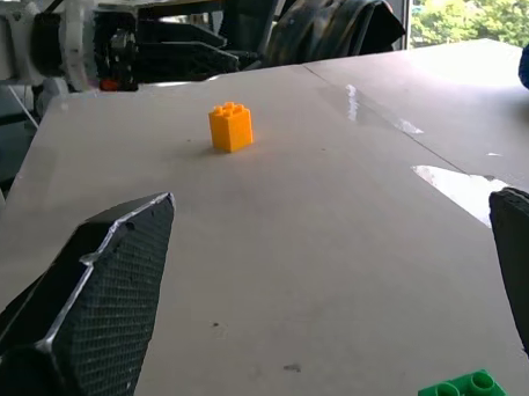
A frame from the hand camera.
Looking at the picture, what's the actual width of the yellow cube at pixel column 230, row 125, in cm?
I'd say 4 cm.
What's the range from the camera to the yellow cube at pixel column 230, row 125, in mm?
Looks like 468 mm.
